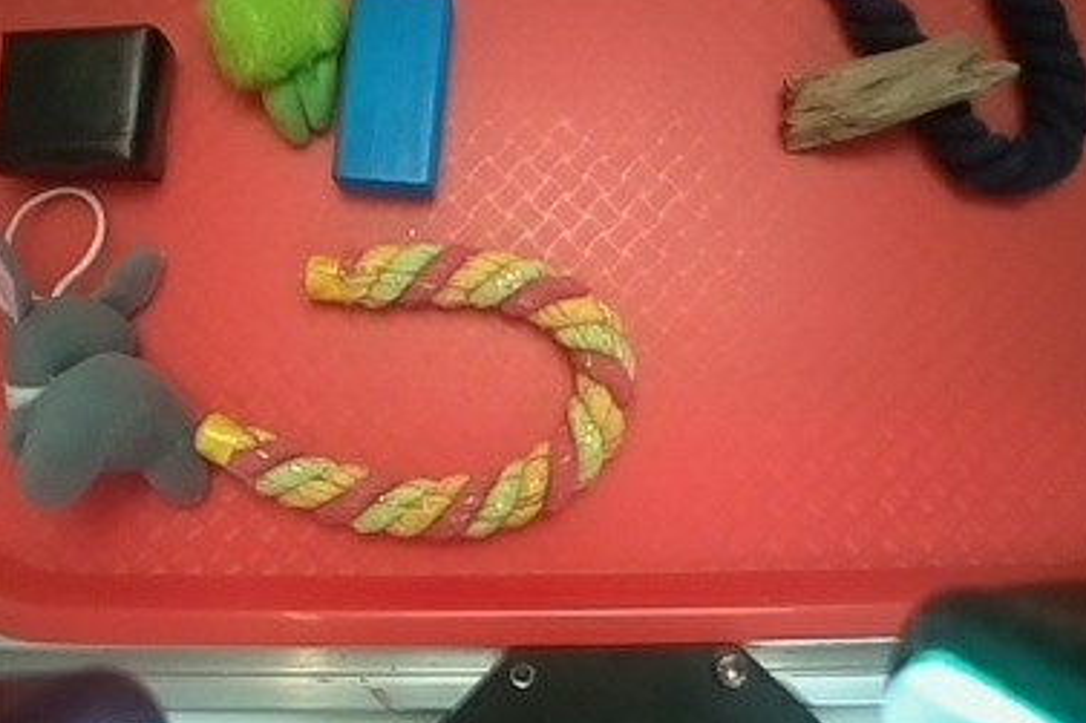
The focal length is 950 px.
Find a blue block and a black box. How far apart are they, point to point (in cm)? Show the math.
Blue block: at (390, 87), depth ≈ 26.7 cm
Black box: at (76, 99), depth ≈ 26.1 cm
Offset across the image ≈ 8.8 cm
Depth offset = 26.7 - 26.1 = 0.6 cm
Distance = √(offset across the image² + depth offset²) = √(8.8² + 0.6²) = 8.8 cm
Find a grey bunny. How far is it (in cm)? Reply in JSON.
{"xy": [87, 401], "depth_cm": 24.4}
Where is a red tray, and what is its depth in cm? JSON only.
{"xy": [543, 600], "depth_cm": 26.2}
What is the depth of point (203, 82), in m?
0.281
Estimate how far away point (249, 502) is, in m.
0.271
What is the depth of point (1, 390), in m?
0.276
